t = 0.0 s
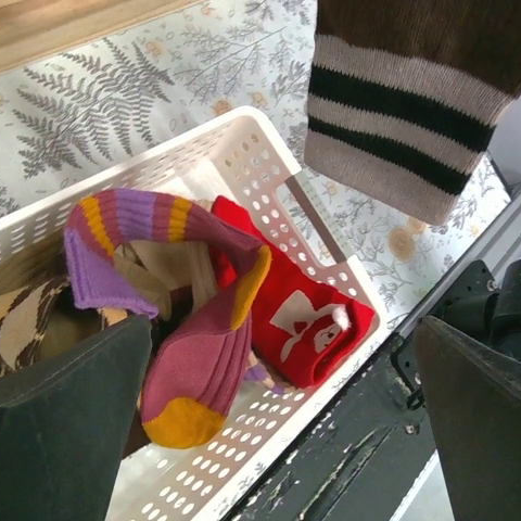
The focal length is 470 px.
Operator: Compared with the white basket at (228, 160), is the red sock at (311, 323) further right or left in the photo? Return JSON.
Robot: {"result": "right"}
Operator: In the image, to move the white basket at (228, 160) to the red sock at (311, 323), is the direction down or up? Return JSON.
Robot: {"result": "down"}
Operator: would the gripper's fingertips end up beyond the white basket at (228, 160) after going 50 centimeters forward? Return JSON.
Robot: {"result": true}
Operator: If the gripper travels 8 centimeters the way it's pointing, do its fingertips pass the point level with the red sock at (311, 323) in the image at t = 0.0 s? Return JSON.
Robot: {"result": false}
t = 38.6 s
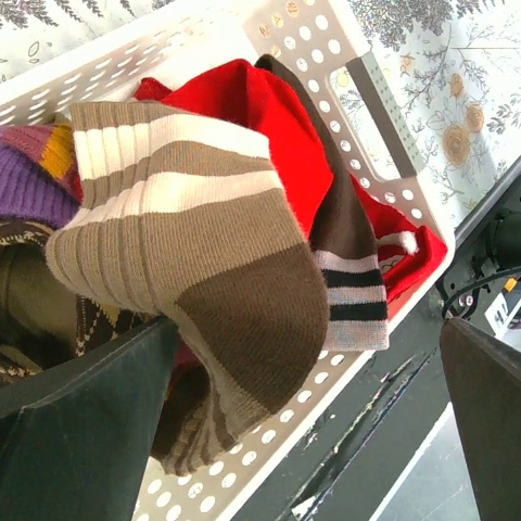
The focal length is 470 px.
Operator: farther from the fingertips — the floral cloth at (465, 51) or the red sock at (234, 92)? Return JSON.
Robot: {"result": "floral cloth"}
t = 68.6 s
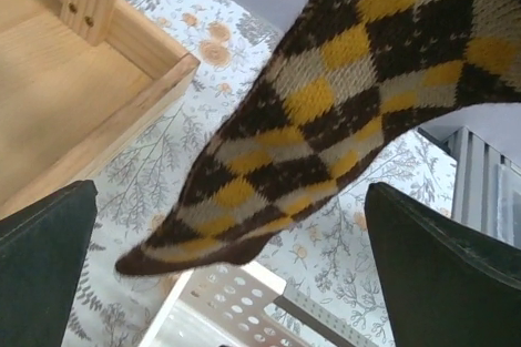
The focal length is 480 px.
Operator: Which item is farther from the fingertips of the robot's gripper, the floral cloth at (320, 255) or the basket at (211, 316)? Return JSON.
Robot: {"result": "floral cloth"}
